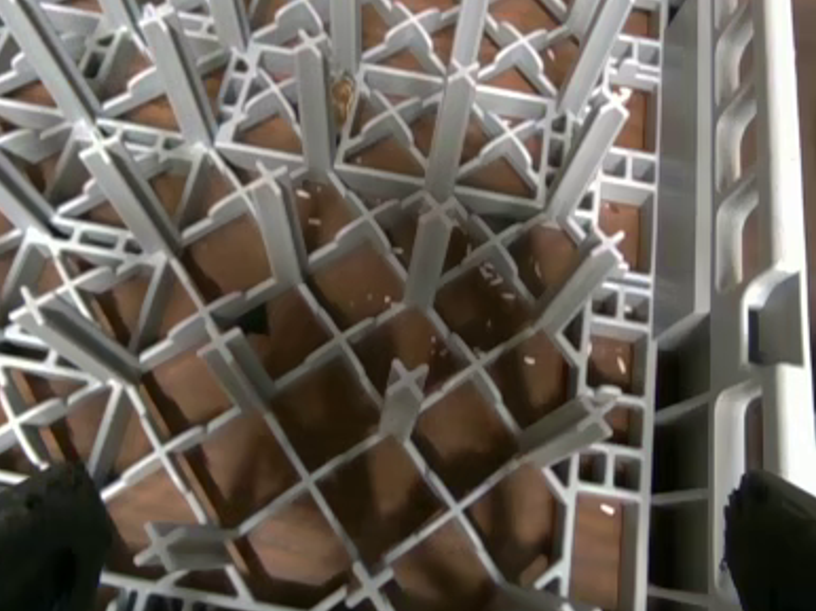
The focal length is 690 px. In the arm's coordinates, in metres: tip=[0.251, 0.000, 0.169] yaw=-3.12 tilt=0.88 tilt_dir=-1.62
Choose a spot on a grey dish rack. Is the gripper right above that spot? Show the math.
Grey dish rack: at (713, 320)
Spot straight below the gripper: (372, 542)
Gap right in the picture ~ 0.114 m
Gap up in the picture ~ 0.070 m
Picture right, in the arm's axes = (cos(yaw), sin(yaw)) = (cos(-3.12), sin(-3.12)) = (-1.000, -0.022)
Picture up, in the arm's axes = (-sin(yaw), cos(yaw)) = (0.022, -1.000)
Move = gap right * picture right + gap up * picture up = 0.114 * (-1.000, -0.022) + 0.070 * (0.022, -1.000) = (-0.112, -0.073) m
New position = tip + move = (0.251, 0.000) + (-0.112, -0.073) = (0.139, -0.073) m
Distance to move = sqrt((-0.112)**2 + (-0.073)**2) = 0.134 m
Lined up (within 0.02 m)? 0.134 >= 0.02, so no
